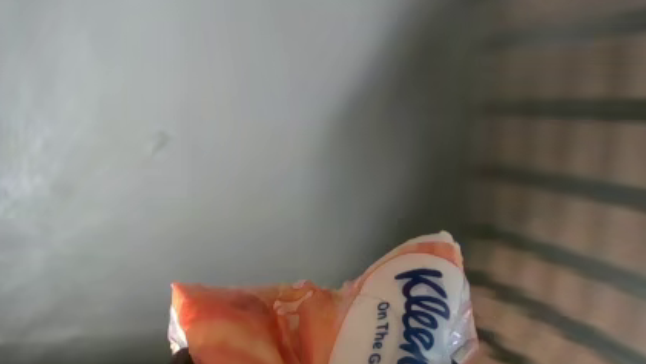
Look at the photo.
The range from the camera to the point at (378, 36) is 26.0 cm.
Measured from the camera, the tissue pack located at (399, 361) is 7.4 cm away.
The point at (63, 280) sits 23.9 cm from the camera.
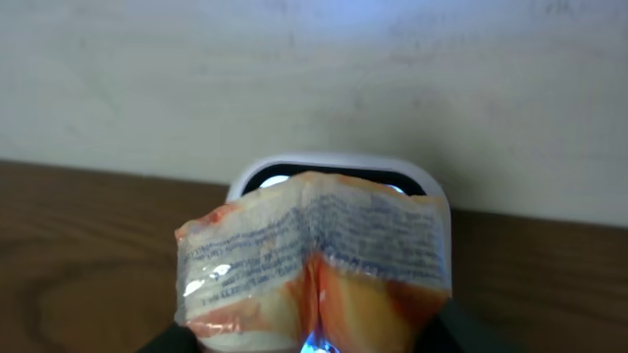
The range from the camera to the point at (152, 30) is 15.7 cm.
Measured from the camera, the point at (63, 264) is 21.2 cm away.
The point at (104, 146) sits 23.9 cm from the camera.
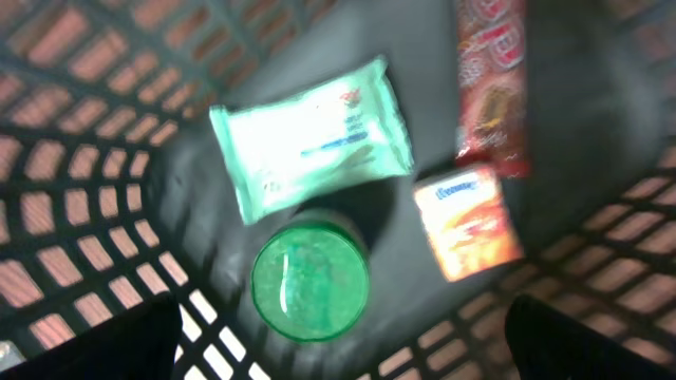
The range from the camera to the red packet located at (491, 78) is 24.1 cm.
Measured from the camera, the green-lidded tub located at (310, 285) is 17.8 cm away.
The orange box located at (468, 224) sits 23.4 cm from the camera.
